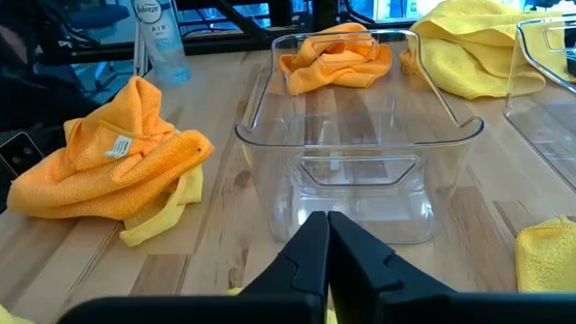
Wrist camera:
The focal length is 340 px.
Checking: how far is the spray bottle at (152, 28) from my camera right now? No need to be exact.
53 centimetres.
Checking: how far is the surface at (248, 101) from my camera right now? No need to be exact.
52 centimetres.
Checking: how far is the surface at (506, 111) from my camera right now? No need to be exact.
43 centimetres.
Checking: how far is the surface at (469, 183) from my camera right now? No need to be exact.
33 centimetres.
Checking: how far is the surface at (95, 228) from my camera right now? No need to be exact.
32 centimetres.
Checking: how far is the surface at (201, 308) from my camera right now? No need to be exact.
3 centimetres.
